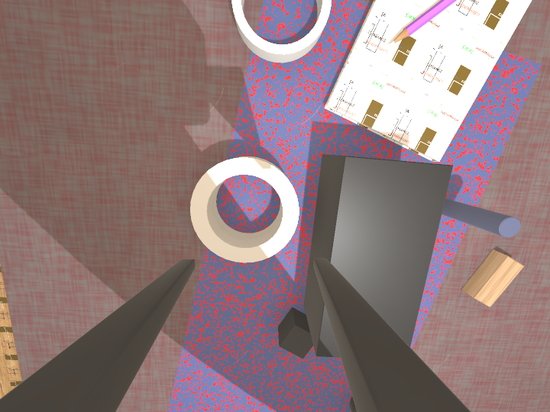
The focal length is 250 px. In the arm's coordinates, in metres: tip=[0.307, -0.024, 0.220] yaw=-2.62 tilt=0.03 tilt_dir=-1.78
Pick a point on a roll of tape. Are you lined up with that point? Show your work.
Roll of tape: at (232, 238)
Spot straight below the gripper: (261, 201)
Error right in the image ≈ -0.032 m
Error up in the image ≈ -0.035 m
Image right, in the arm's axes = (cos(yaw), sin(yaw)) = (cos(-2.62), sin(-2.62)) = (-0.867, -0.498)
Image up, in the arm's axes = (-sin(yaw), cos(yaw)) = (0.498, -0.867)
Move = error right × image right + error up × image up = -0.032 × (-0.867, -0.498) + (-0.035) × (0.498, -0.867) = (0.010, 0.046) m
New position = tip + move = (0.307, -0.024) + (0.010, 0.046) = (0.317, 0.022) m
Distance to move = √(0.010² + 0.046²) = 0.047 m
Lined up (within 0.02 m)? 0.047 ≥ 0.02, so no
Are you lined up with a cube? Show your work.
Cube: at (295, 333)
Spot straight below the gripper: (261, 201)
Error right in the image ≈ 0.039 m
Error up in the image ≈ -0.154 m
Image right, in the arm's axes = (cos(yaw), sin(yaw)) = (cos(-2.62), sin(-2.62)) = (-0.867, -0.498)
Image up, in the arm's axes = (-sin(yaw), cos(yaw)) = (0.498, -0.867)
Move = error right × image right + error up × image up = 0.039 × (-0.867, -0.498) + (-0.154) × (0.498, -0.867) = (-0.111, 0.114) m
New position = tip + move = (0.307, -0.024) + (-0.111, 0.114) = (0.196, 0.090) m
Distance to move = √((-0.111)² + 0.114²) = 0.159 m
Lined up (within 0.02 m)? 0.159 ≥ 0.02, so no
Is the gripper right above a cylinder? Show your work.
Cylinder: at (482, 218)
Spot straight below the gripper: (261, 201)
Error right in the image ≈ 0.212 m
Error up in the image ≈ -0.004 m
Image right, in the arm's axes = (cos(yaw), sin(yaw)) = (cos(-2.62), sin(-2.62)) = (-0.867, -0.498)
Image up, in the arm's axes = (-sin(yaw), cos(yaw)) = (0.498, -0.867)
Move = error right × image right + error up × image up = 0.212 × (-0.867, -0.498) + (-0.004) × (0.498, -0.867) = (-0.186, -0.102) m
New position = tip + move = (0.307, -0.024) + (-0.186, -0.102) = (0.121, -0.126) m
Distance to move = √((-0.186)² + (-0.102)²) = 0.212 m
Lined up (within 0.02 m)? 0.212 ≥ 0.02, so no
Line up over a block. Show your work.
Block: at (492, 278)
Spot straight below the gripper: (261, 201)
Error right in the image ≈ 0.280 m
Error up in the image ≈ -0.093 m
Image right, in the arm's axes = (cos(yaw), sin(yaw)) = (cos(-2.62), sin(-2.62)) = (-0.867, -0.498)
Image up, in the arm's axes = (-sin(yaw), cos(yaw)) = (0.498, -0.867)
Move = error right × image right + error up × image up = 0.280 × (-0.867, -0.498) + (-0.093) × (0.498, -0.867) = (-0.289, -0.059) m
New position = tip + move = (0.307, -0.024) + (-0.289, -0.059) = (0.018, -0.083) m
Distance to move = √((-0.289)² + (-0.059)²) = 0.295 m
Lined up before moving (within 0.02 m)? 0.295 ≥ 0.02, so no
